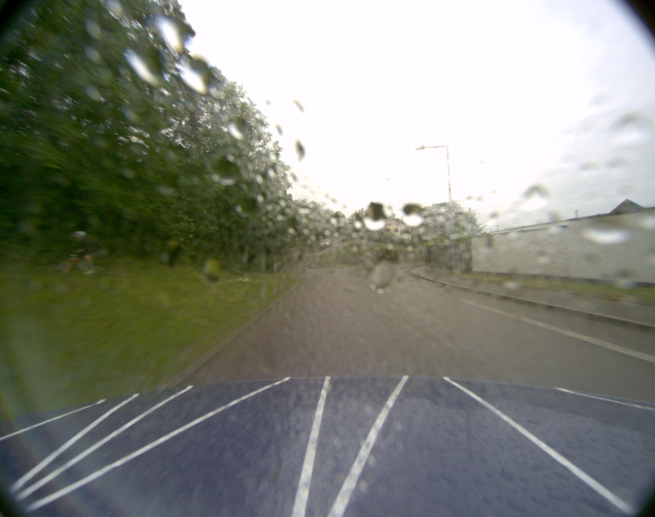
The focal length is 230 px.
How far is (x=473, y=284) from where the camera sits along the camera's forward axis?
10.9 m

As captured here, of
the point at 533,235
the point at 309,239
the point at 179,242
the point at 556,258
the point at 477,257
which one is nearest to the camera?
the point at 556,258

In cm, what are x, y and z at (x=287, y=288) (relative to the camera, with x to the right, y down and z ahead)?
(-216, 142, 1196)

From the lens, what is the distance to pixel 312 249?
2355 inches

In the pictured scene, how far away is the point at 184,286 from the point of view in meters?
6.96

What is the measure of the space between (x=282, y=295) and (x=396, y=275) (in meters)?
12.7

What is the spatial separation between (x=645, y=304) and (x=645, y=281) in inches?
87.5

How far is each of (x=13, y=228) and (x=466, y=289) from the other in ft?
50.5

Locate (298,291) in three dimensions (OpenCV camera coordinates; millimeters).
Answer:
(-1609, 1618, 12155)

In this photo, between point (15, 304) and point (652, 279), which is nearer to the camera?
point (15, 304)

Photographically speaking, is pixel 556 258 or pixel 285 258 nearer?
pixel 556 258

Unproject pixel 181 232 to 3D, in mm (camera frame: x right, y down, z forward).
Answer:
(-6589, -1291, 10307)

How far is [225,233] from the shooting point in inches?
565

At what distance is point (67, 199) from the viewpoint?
7.70m

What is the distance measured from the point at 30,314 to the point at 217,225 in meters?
11.3

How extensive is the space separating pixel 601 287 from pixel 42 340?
13.7 meters

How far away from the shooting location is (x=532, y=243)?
10390 millimetres

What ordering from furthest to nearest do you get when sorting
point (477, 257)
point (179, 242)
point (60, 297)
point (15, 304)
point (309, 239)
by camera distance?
point (309, 239)
point (477, 257)
point (179, 242)
point (60, 297)
point (15, 304)

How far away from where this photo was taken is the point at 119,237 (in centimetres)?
983

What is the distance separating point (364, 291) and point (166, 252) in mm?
10185

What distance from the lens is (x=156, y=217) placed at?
931 cm

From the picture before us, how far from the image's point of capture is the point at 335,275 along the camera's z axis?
889 inches

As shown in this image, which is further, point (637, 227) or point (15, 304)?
point (637, 227)
